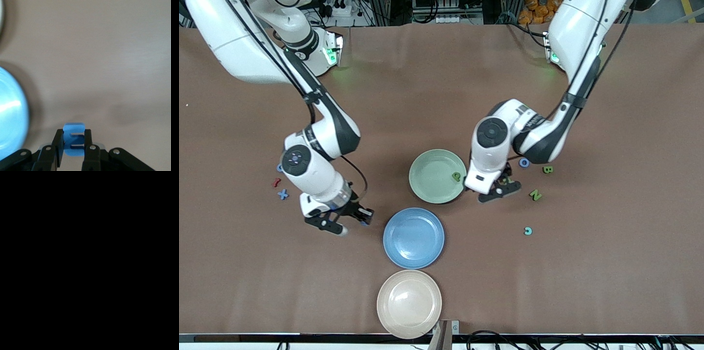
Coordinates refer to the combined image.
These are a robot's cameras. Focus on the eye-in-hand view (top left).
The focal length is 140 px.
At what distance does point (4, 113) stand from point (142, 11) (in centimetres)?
30.4

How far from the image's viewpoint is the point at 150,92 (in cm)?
22.5

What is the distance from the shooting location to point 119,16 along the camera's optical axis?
0.230 meters

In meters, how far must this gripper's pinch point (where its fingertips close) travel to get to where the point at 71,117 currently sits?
0.083

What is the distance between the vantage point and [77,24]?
0.241 m

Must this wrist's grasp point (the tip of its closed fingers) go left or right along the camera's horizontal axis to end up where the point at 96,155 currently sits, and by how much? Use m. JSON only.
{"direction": "right", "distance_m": 0.022}

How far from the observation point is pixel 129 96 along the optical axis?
23.0 centimetres

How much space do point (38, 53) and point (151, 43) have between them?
0.639 ft

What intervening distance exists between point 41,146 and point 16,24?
23.0 centimetres

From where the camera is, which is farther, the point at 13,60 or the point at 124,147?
the point at 13,60

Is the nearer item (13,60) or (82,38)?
(82,38)

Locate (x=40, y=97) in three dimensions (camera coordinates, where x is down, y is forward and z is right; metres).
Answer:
(0.023, 0.253, -0.084)

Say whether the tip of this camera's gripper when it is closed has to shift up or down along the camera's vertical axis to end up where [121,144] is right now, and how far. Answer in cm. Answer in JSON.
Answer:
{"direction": "down", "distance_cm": 3.9}

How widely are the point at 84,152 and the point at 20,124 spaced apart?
0.593 ft

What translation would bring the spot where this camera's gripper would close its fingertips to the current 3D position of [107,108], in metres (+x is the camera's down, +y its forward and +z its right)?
(-0.021, 0.072, 0.050)

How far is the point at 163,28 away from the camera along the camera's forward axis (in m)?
0.220

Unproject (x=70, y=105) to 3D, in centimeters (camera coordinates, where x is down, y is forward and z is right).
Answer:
(3.5, 24.5, -2.7)

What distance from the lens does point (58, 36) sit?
24.6 centimetres

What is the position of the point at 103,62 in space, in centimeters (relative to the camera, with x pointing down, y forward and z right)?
(-4.0, 23.5, 3.0)

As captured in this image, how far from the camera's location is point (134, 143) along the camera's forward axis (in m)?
0.230

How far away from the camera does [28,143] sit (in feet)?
0.848

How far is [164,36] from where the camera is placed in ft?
0.722

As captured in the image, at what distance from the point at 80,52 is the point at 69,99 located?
0.086 meters

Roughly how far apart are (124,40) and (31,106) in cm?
20.3
